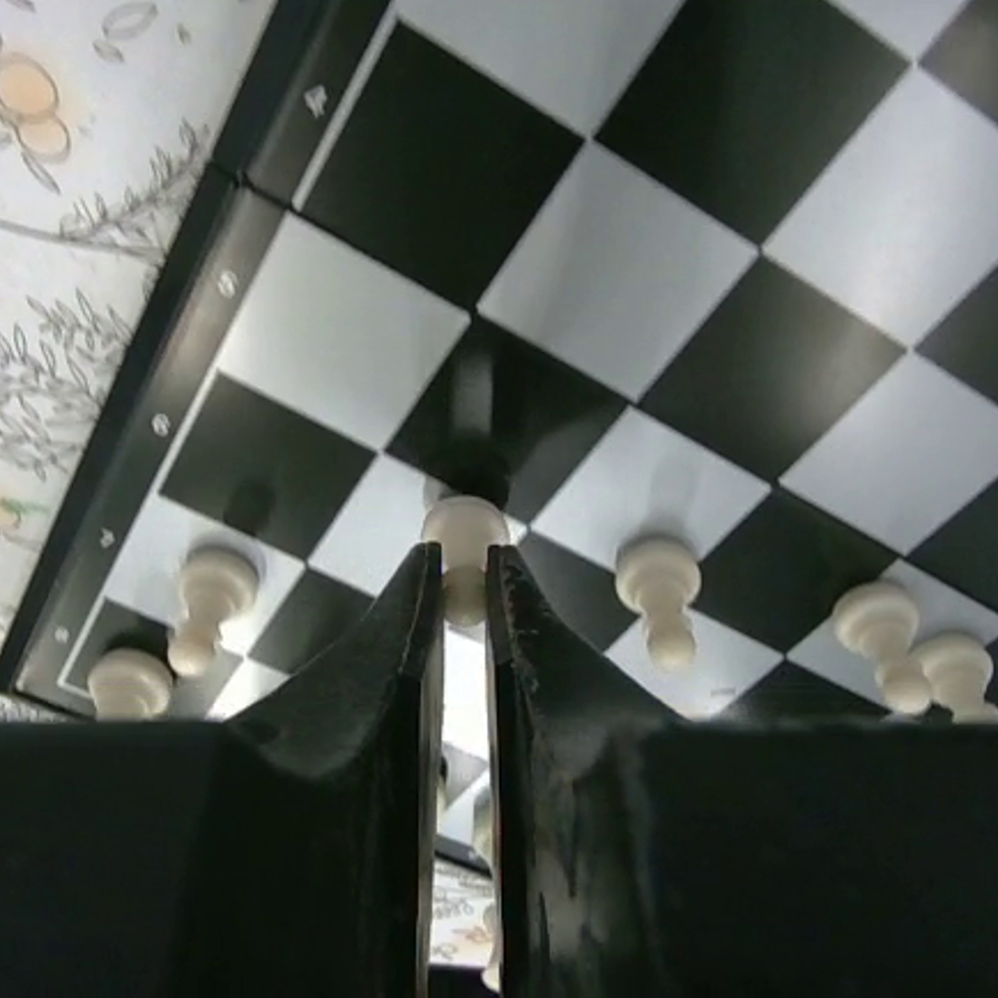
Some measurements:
Prompt: If you edit the photo so the white pawn at (872, 617) and the cream-white pawn at (658, 578) trade places, would the cream-white pawn at (658, 578) then be on the left or right of the white pawn at (872, 617)?
Response: right

Prompt: Say someone nudges the cream-white pawn at (658, 578) straight toward the middle of the picture. Would it slide left or right?
Response: left

